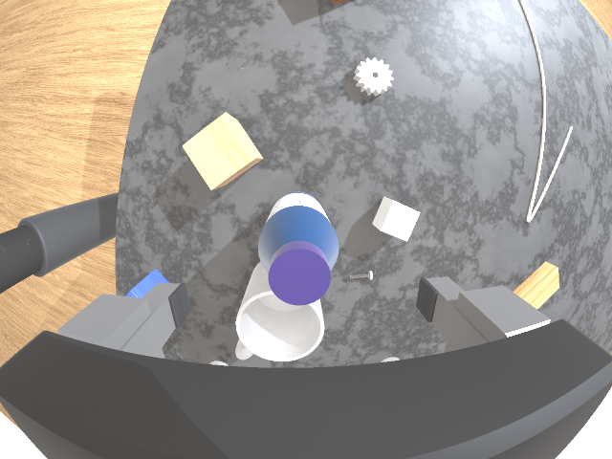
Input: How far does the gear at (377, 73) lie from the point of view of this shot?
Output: 220 millimeters.
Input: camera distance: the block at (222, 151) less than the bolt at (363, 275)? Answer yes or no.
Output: Yes.
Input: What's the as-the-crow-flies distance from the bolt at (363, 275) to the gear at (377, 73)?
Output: 206 millimeters.
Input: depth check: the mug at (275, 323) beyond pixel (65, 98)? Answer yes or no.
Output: No.
